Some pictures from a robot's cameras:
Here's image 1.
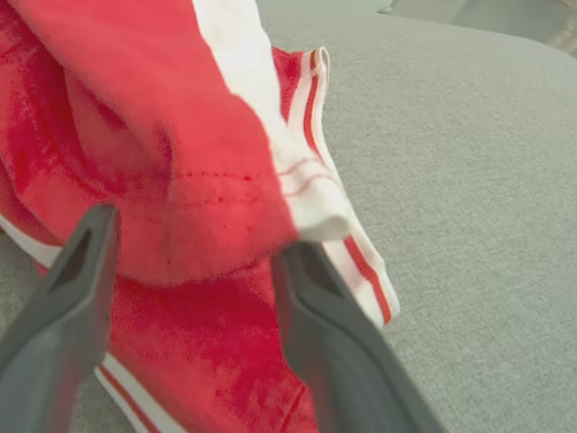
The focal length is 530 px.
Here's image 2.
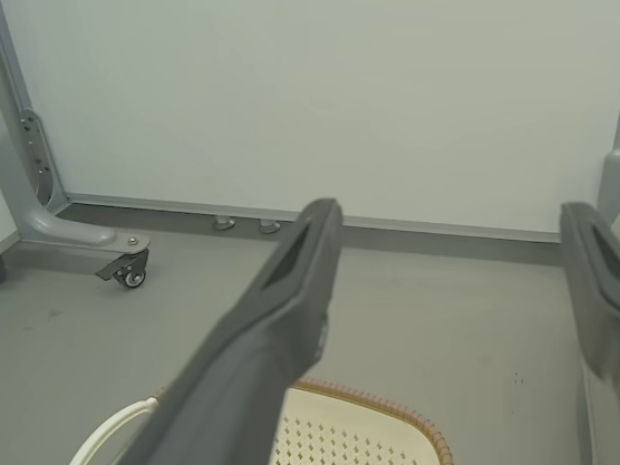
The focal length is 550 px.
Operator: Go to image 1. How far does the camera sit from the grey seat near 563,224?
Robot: Around 16.7 inches
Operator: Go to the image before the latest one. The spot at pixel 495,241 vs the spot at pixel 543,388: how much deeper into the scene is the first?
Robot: Around 2.5 inches
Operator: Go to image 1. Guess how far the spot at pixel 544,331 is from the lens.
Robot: Around 12.8 inches
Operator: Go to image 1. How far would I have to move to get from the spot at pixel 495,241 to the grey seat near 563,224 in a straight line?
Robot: Around 3.8 inches
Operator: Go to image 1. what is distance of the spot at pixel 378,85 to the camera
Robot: Around 17.0 inches
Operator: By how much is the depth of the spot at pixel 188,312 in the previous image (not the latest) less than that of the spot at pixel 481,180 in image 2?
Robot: 26.3 inches
